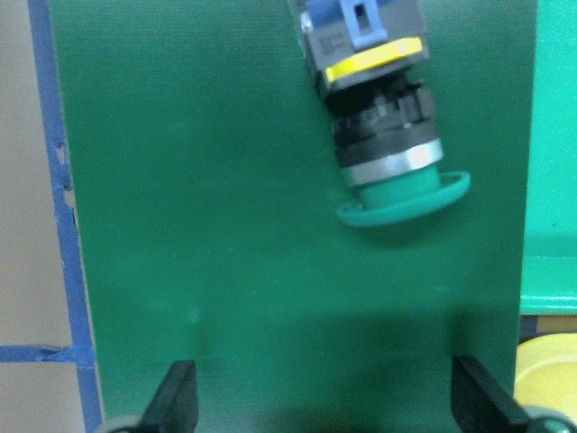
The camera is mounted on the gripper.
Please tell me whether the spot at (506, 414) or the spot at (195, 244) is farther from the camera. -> the spot at (195, 244)
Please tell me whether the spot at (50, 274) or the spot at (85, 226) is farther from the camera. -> the spot at (50, 274)
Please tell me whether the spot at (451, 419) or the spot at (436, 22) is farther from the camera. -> the spot at (451, 419)
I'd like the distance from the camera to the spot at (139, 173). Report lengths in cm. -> Roughly 13.5 cm from the viewpoint.
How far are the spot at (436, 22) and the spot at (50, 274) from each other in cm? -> Approximately 21.1 cm.
